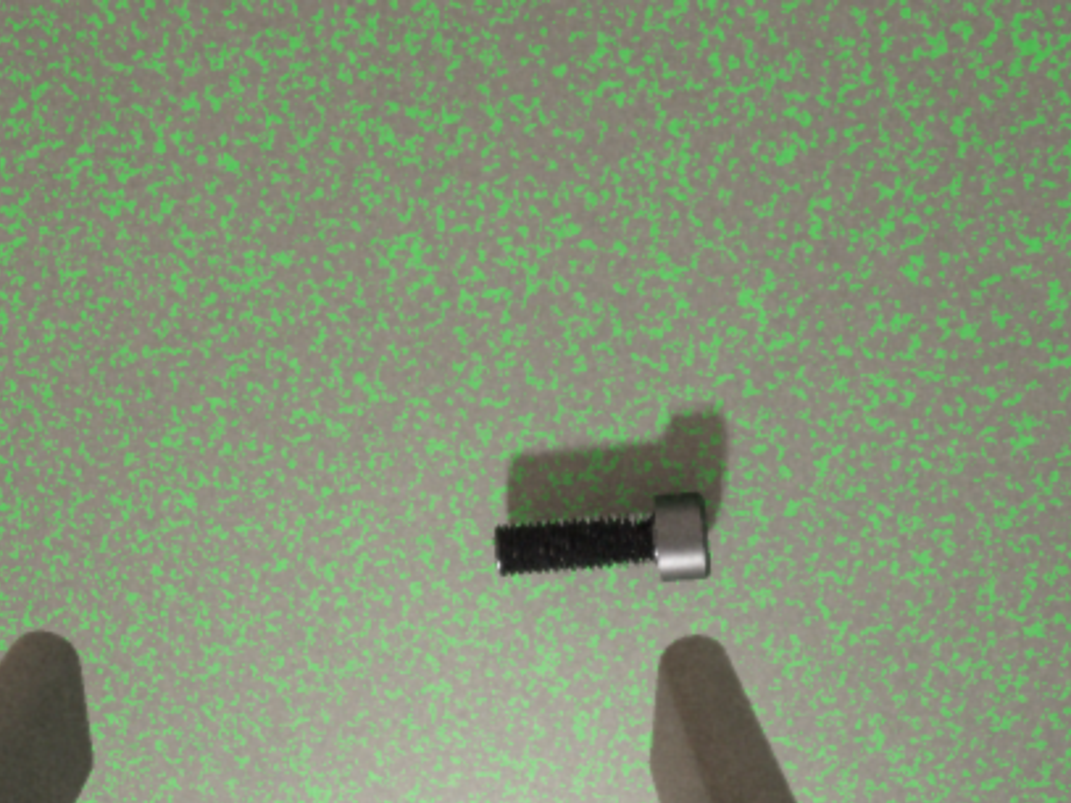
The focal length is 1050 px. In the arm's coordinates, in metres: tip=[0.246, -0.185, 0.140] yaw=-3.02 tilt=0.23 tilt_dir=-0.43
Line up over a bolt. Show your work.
Bolt: pixel (614, 541)
Going straight down, the gripper lands at: (499, 481)
Error right in the image ≈ 0.027 m
Error up in the image ≈ -0.008 m
Image right, in the arm's axes = (cos(yaw), sin(yaw)) = (cos(-3.02), sin(-3.02)) = (-0.993, -0.121)
Image up, in the arm's axes = (-sin(yaw), cos(yaw)) = (0.121, -0.993)
Move = error right × image right + error up × image up = 0.027 × (-0.993, -0.121) + (-0.008) × (0.121, -0.993) = (-0.028, 0.005) m
Target = tip + move = (0.246, -0.185) + (-0.028, 0.005) = (0.218, -0.180) m
Distance to move = √((-0.028)² + 0.005²) = 0.028 m
Lined up already (within 0.02 m)? 0.028 ≥ 0.02, so no
